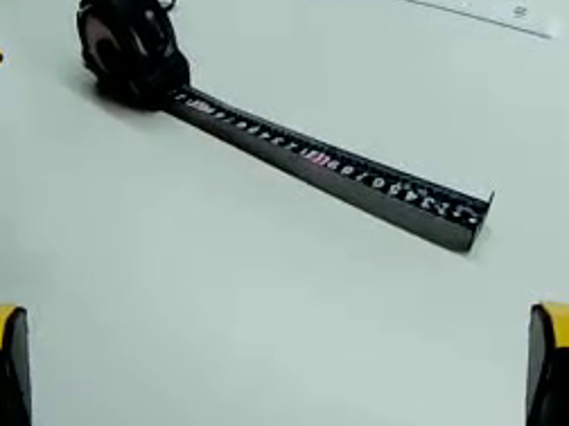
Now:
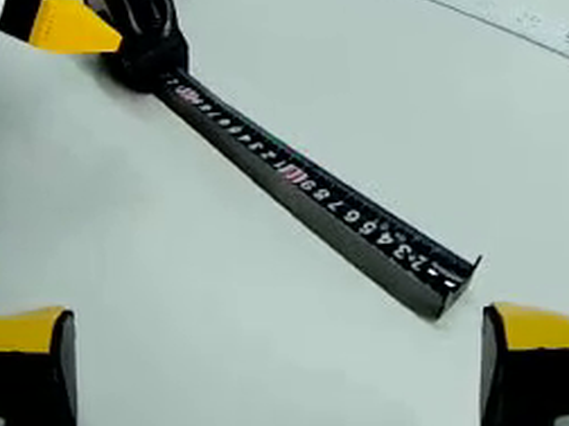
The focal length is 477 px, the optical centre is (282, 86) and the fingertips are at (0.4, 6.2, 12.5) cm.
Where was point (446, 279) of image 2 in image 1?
[469, 217]
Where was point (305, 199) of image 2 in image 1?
[335, 177]
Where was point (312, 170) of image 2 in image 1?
[332, 152]
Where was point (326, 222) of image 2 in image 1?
[356, 192]
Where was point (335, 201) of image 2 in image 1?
[360, 174]
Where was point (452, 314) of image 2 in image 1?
[479, 247]
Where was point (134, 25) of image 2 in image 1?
[141, 49]
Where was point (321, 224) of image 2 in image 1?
[352, 195]
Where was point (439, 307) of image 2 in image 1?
[469, 242]
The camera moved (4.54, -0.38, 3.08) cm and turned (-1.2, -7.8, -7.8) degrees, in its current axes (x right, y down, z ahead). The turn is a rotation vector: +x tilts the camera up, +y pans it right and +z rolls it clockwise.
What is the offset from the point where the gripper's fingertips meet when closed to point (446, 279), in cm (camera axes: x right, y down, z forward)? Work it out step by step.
Same point in image 1: (469, 217)
Lens distortion: large, but it has little effect on this depth
Corrected for the turn = (469, 217) rotated by (1.2, 7.8, 7.8) degrees = (526, 244)
Shift in x = 526 − 446 = 80 px
Pixels from centre = 526 − 282 = 244 px
Depth = (focal length × move right − pixels from centre × move ahead) ÷ shift = (477 × 4.54 − 244 × 3.08) ÷ 80 = (2165.58 − 751.52) ÷ 80 = 1414.06 ÷ 80 = 17.7 cm
Right of the camera ≈ 6.8 cm
Down from the camera ≈ 8.0 cm
From the fingertips = (right, down, depth) − fingertips = (6.8, 8.0, 17.7) − (0.4, 6.2, 12.5) = (6.4, 1.8, 5.2) cm
Is that point where the fingertips would close? no
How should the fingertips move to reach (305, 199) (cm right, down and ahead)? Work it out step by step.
Same point in image 1: (335, 177)
Lens distortion: small
Corrected for the turn = (335, 177) rotated by (1.2, 7.8, 7.8) degrees = (389, 180)
Shift in x = 389 − 305 = 84 px
Pixels from centre = 389 − 282 = 107 px
Depth = (focal length × move right − pixels from centre × move ahead) ÷ shift = (477 × 4.54 − 107 × 3.08) ÷ 84 = (2165.58 − 329.56) ÷ 84 = 1836.02 ÷ 84 = 21.9 cm
Right of the camera = (x − centre x) × depth ÷ focal length = (305 − 282) × 21.9 ÷ 477 = 1.1 cm
Down from the camera = (y − centre y) × depth ÷ focal length = (199 − 86) × 21.9 ÷ 477 = 5.2 cm
From the fingertips = (right, down, depth) − fingertips = (1.1, 5.2, 21.9) − (0.4, 6.2, 12.5) = (0.7, -1.0, 9.4) cm
Is that point where the fingertips would close? no
